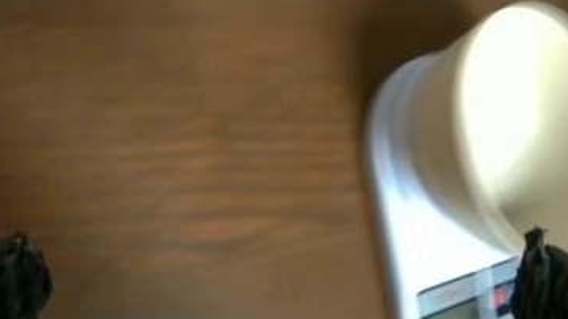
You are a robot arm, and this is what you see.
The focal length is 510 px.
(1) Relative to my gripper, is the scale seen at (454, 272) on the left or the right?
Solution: right
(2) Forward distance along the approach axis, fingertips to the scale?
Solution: about 199 mm
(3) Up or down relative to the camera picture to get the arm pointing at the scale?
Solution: down
